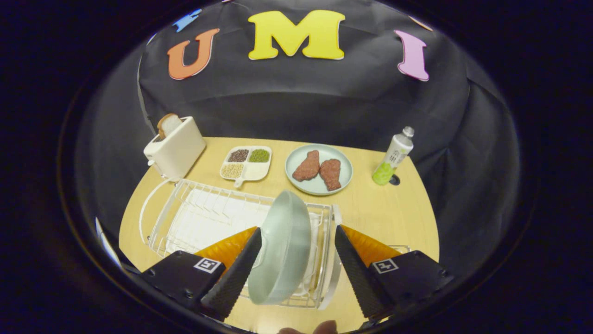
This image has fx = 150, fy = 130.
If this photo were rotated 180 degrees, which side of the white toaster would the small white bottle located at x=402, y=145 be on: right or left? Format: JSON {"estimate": "left"}
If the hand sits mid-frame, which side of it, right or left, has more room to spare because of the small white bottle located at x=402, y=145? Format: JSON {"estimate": "left"}
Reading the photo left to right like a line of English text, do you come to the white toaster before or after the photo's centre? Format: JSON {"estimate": "before"}
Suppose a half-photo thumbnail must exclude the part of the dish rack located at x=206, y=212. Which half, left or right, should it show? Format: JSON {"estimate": "right"}
